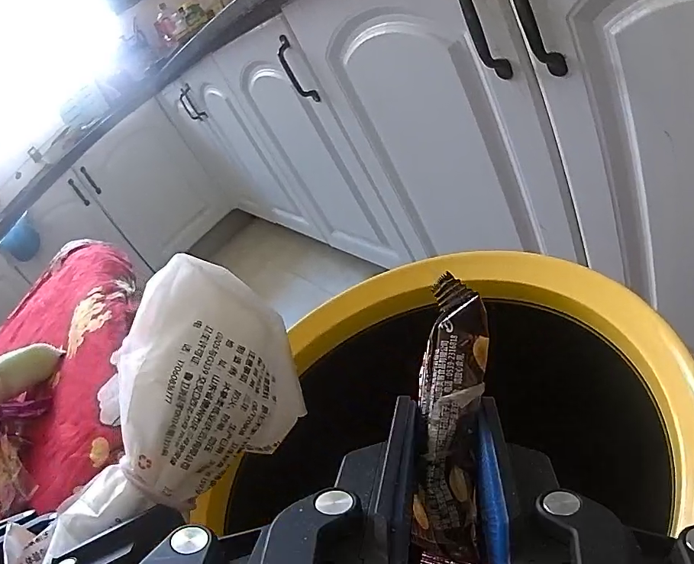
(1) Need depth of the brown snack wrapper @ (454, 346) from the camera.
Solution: 11.1 centimetres from the camera.
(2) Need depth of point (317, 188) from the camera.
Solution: 102.8 centimetres from the camera.
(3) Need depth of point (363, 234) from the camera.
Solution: 101.2 centimetres from the camera.
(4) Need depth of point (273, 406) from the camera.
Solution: 16.8 centimetres from the camera.
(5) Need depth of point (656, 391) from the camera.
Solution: 15.7 centimetres from the camera.
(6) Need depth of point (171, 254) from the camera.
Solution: 181.5 centimetres from the camera.
